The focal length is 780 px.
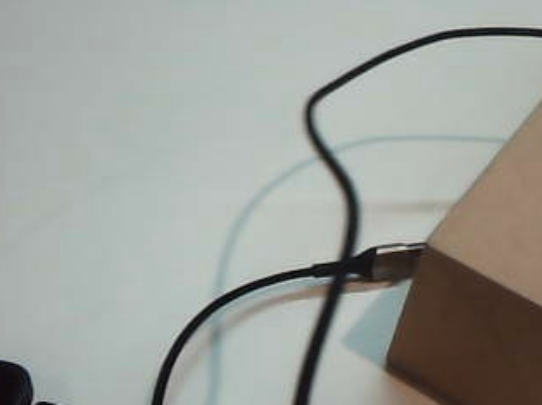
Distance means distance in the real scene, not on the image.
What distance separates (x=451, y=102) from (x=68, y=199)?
199mm

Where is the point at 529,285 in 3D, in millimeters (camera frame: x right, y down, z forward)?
(78, 25, 231)

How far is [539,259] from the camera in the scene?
239 millimetres

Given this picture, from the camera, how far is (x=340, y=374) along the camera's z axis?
28.3cm

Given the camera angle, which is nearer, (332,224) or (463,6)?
(332,224)

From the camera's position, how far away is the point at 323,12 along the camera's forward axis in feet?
1.52

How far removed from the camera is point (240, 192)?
349mm

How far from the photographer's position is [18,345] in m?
0.29

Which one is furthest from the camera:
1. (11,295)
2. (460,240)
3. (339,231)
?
(339,231)

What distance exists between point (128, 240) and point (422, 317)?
12.8cm

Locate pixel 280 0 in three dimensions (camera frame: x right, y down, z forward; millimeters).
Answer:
(6, -119, 468)

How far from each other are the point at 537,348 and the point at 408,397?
0.06 m

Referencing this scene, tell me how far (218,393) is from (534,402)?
0.353ft

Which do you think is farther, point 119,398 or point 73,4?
point 73,4

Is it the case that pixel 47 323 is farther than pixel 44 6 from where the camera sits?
No

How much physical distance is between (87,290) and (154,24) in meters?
0.19

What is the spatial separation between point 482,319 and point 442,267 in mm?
21

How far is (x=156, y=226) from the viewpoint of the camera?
331mm

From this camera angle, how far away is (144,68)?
1.347ft

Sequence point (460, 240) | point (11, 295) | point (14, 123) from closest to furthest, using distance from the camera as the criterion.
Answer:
point (460, 240) < point (11, 295) < point (14, 123)

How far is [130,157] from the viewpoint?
0.36 m

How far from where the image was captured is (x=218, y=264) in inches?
12.52

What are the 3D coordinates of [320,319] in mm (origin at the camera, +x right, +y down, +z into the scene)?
(19, 45, 300)
